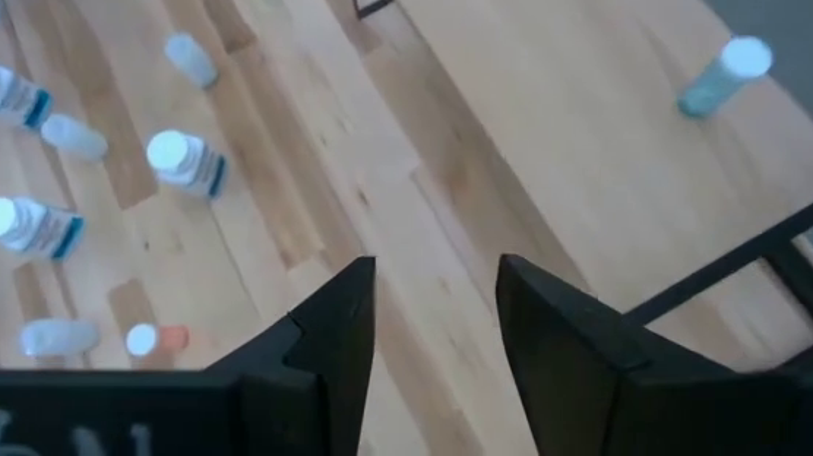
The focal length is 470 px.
Q1. Any idea how wide the whitish cap at pixel 746,56 is?
A1. 2.8 cm

Q2. What's the range from the camera to the whitish cap at pixel 746,56?
A2. 27.1 cm

